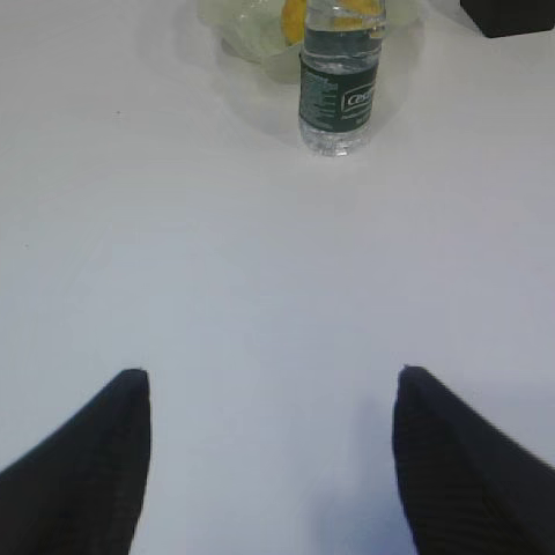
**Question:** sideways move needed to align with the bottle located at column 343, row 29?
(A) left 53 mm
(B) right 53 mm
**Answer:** B

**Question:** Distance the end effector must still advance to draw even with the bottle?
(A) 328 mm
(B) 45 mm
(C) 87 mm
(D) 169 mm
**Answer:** A

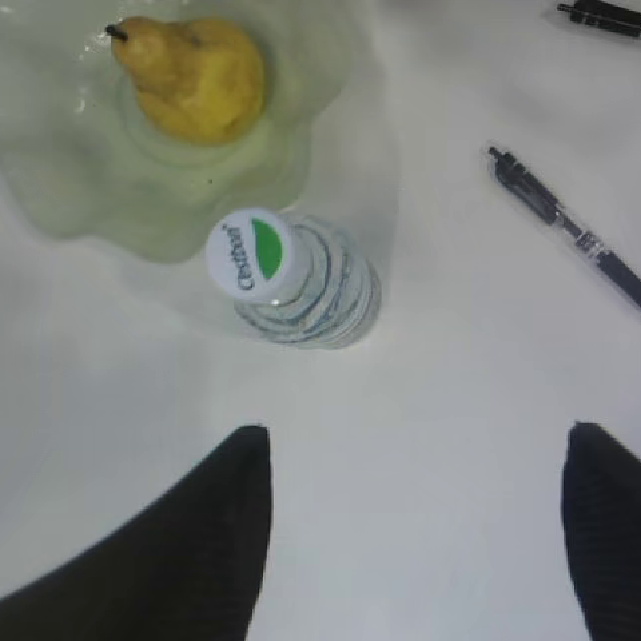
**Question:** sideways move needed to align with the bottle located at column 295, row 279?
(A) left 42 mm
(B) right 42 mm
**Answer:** A

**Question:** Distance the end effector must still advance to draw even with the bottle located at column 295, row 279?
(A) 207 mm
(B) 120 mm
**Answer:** B

